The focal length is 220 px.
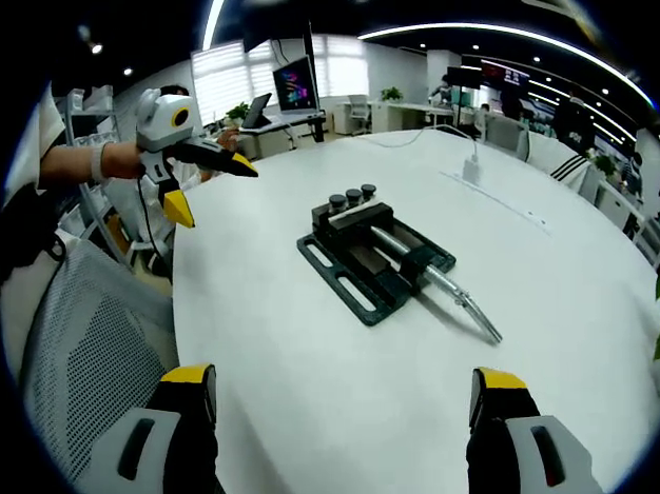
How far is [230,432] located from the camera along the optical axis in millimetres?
117

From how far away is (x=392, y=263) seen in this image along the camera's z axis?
222 millimetres

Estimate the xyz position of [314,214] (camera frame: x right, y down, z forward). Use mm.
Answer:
(-18, -40, 268)

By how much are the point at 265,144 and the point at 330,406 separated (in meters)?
3.17

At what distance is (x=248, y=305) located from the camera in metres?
0.22

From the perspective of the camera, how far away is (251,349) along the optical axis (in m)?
0.18

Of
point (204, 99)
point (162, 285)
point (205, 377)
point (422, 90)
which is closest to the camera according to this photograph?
point (205, 377)

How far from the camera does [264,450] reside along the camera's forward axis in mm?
107

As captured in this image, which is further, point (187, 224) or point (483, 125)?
point (483, 125)

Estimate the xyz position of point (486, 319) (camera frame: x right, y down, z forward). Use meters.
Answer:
(0.137, 0.061, 0.153)

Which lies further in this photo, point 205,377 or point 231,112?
point 231,112

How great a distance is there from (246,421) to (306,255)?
0.19 meters

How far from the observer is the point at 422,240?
26.3cm

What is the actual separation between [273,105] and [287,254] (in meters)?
4.26

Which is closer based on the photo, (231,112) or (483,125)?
(483,125)

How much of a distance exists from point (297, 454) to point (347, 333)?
0.11 m

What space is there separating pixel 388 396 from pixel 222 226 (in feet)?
1.15

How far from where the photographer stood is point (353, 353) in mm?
170

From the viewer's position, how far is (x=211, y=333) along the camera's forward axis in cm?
19.4

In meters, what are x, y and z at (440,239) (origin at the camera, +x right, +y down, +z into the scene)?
(0.148, -0.012, 0.276)

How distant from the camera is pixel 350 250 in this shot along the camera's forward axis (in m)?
0.23

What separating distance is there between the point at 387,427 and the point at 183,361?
0.648 ft

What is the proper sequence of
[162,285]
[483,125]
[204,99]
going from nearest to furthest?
[162,285], [483,125], [204,99]
